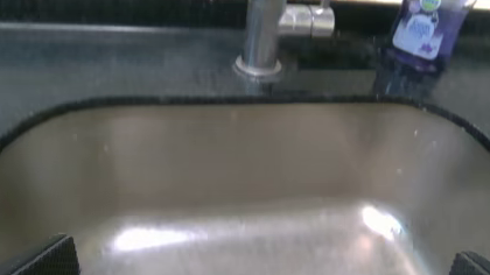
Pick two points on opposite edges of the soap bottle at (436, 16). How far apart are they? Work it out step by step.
Real span ≈ 7.6 cm
Edge pixels: (402, 1), (460, 28)
Span in pixels = √((460 - 402)² + (28 - 1)²) = 64 px
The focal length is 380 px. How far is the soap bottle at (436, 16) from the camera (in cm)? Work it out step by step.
Distance from the camera = focal length × real span / span in pixels = 380 × 7.6 / 64 = 45.1 cm
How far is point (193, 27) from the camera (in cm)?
45.1
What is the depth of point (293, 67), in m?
0.414
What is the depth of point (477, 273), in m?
0.081
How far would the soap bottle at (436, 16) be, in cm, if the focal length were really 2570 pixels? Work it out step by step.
Distance from the camera = focal length × real span / span in pixels = 2570 × 7.6 / 64 = 305.2 cm
